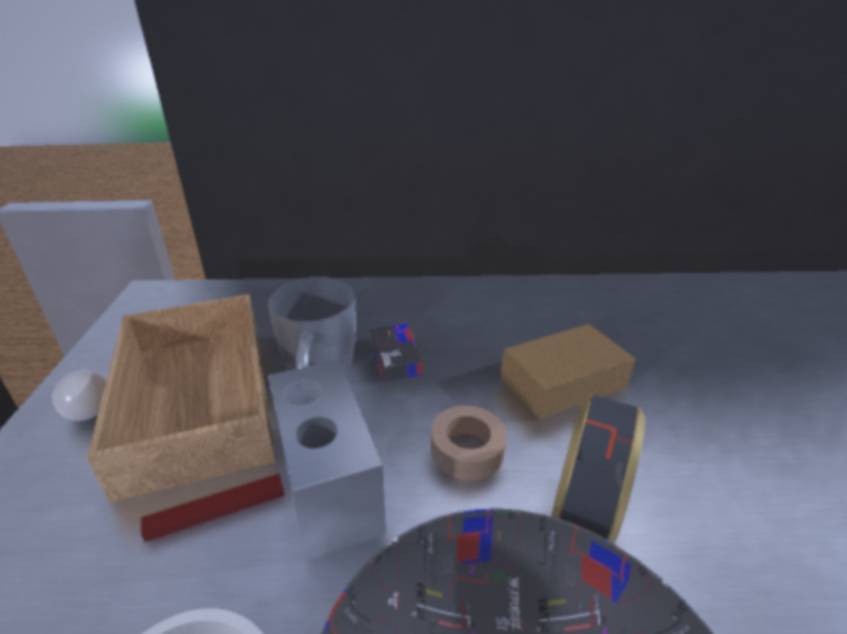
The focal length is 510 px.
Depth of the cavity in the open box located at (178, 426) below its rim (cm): 4.0
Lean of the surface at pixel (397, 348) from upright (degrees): 90
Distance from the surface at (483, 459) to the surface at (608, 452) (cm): 9.4
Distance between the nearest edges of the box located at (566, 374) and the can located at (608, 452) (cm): 4.2
